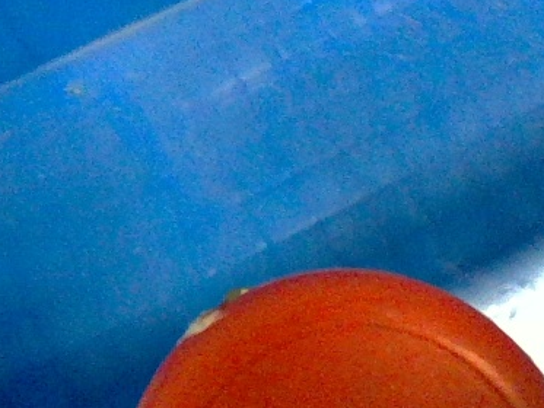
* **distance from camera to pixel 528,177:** 23.4 centimeters.
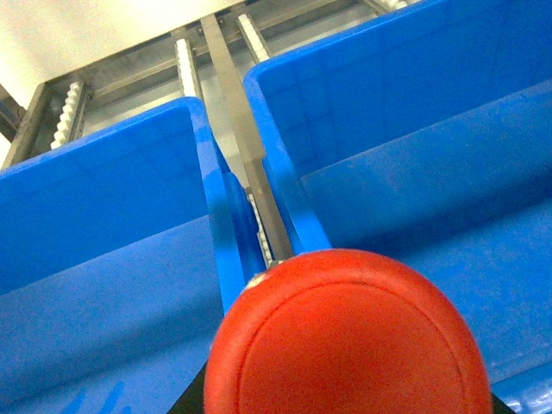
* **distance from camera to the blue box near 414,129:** 44.1 centimeters.
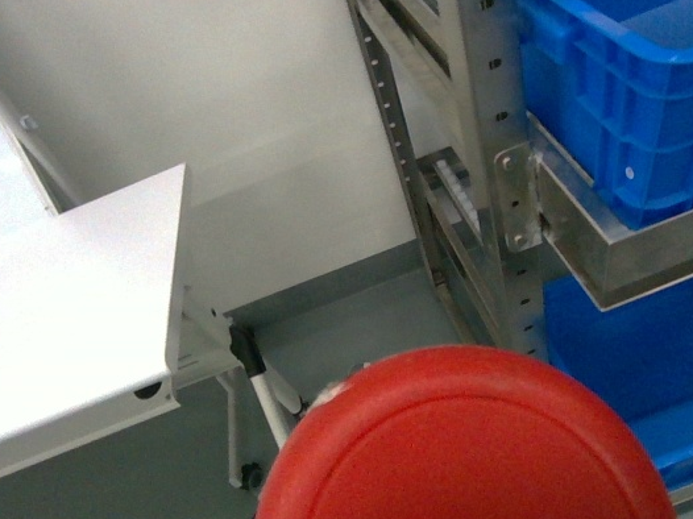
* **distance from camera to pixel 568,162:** 49.5 centimeters.
